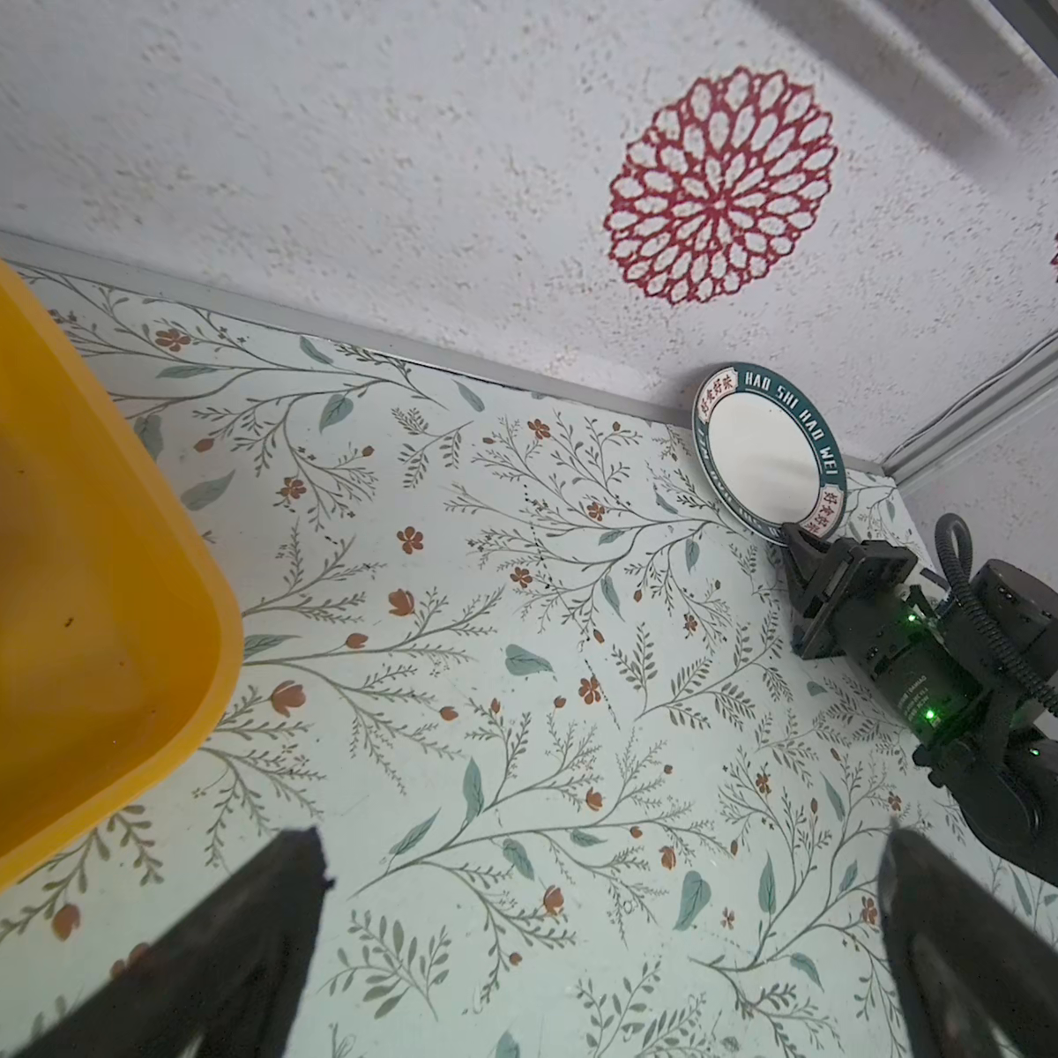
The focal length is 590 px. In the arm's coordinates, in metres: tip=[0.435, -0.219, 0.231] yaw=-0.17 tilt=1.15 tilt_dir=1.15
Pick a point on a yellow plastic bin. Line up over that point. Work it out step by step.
Yellow plastic bin: pixel (76, 594)
Spot straight below the gripper: (338, 937)
Offset right in the picture: about -0.139 m
Offset up in the picture: about 0.118 m
Picture right, in the arm's axes = (cos(yaw), sin(yaw)) = (cos(-0.17), sin(-0.17)) = (0.986, -0.169)
Picture up, in the arm's axes = (-sin(yaw), cos(yaw)) = (0.169, 0.986)
Move = offset right * picture right + offset up * picture up = -0.139 * (0.986, -0.169) + 0.118 * (0.169, 0.986) = (-0.117, 0.140) m
Goal = tip + move = (0.435, -0.219) + (-0.117, 0.140) = (0.318, -0.079) m
Length of the move = sqrt((-0.117)^2 + 0.140^2) = 0.182 m
Lined up already (within 0.02 m)? 0.182 >= 0.02, so no
